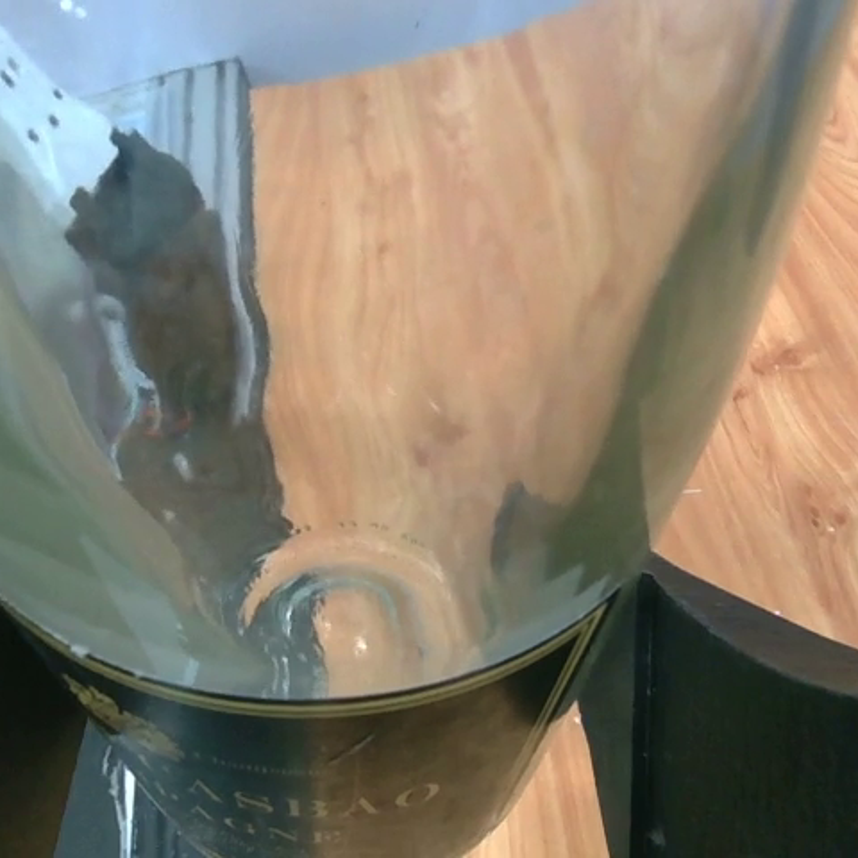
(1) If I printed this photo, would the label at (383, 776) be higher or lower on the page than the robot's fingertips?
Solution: Lower
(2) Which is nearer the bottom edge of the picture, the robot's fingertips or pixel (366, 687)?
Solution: Pixel (366, 687)
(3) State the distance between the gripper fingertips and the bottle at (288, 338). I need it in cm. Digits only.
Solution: 9.0
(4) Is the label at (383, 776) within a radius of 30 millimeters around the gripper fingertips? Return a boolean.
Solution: False
